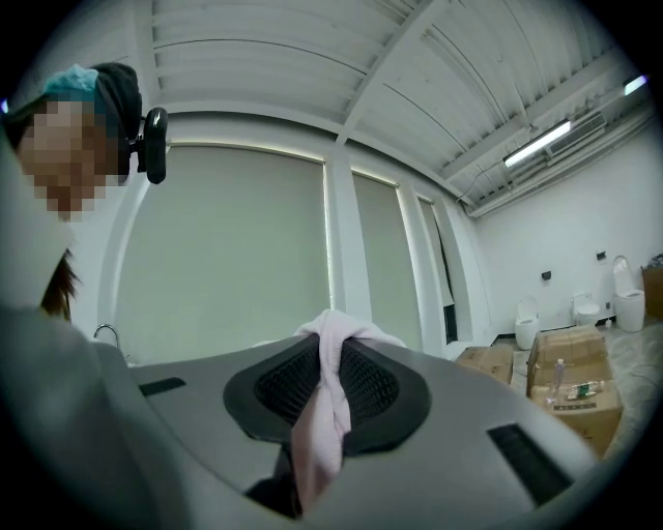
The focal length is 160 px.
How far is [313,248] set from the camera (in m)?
1.165

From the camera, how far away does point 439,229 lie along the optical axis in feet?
6.745

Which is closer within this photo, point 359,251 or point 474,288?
point 359,251

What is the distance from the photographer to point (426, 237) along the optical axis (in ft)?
4.868

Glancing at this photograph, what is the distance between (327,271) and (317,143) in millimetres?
1207

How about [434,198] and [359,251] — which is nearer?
[359,251]

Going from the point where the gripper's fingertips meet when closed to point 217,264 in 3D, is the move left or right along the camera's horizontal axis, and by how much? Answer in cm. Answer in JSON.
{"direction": "left", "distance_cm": 73.7}

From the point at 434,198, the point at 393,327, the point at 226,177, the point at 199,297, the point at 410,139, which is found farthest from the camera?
the point at 434,198

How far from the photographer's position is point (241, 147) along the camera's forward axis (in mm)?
1081

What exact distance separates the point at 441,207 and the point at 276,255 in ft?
7.806

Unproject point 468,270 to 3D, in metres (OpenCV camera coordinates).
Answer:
(1.902, 0.150, 1.791)

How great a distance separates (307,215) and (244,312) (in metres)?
0.835

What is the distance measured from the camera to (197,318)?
733 mm

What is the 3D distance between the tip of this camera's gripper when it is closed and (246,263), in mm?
1008

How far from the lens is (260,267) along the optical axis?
3.194ft

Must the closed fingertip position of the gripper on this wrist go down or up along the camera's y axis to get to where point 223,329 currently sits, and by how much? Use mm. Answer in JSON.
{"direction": "down", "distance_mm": 368}

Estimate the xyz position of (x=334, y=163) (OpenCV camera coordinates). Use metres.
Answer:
(0.005, -0.879, 1.280)

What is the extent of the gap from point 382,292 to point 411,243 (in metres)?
0.712

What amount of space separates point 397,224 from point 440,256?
922 millimetres

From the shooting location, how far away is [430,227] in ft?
6.543

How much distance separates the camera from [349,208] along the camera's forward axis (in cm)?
119.1

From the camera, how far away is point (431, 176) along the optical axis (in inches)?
70.14

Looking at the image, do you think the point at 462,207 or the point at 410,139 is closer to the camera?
the point at 410,139

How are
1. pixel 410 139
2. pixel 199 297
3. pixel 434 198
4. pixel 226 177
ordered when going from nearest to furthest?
1. pixel 199 297
2. pixel 226 177
3. pixel 410 139
4. pixel 434 198

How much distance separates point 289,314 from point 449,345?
202.9 cm

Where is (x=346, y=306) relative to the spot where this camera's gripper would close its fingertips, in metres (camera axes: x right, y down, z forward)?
(0.089, 0.242, 0.848)

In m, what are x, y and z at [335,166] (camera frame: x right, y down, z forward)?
(0.015, -0.839, 1.271)
